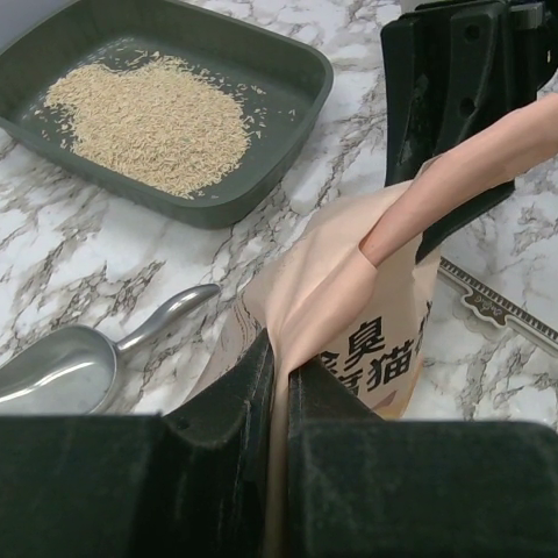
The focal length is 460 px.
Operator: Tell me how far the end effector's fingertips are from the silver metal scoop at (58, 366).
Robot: 31.6 centimeters.
